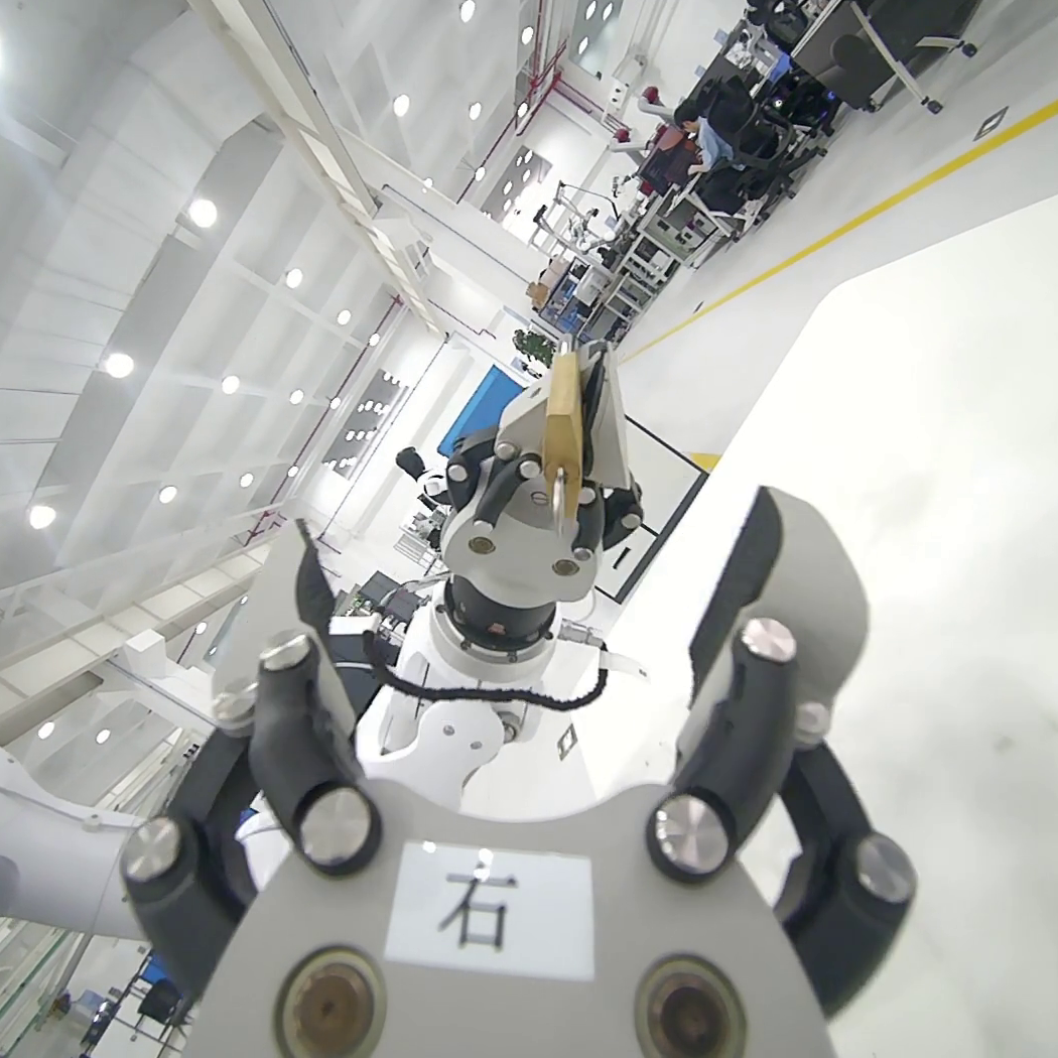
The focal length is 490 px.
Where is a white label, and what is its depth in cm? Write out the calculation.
Pixel: (470, 908)
Edges: (393, 901), (592, 920)
Size in pixels = √((592 - 393)² + (920 - 901)²) = 200 px
Actual size ≈ 2.4 cm
Distance from the camera = focal length × actual size / size in pixels = 490 × 2.4 / 200 = 5.9 cm
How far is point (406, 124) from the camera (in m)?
5.585
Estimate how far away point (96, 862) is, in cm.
39.1
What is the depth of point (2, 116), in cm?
228.7
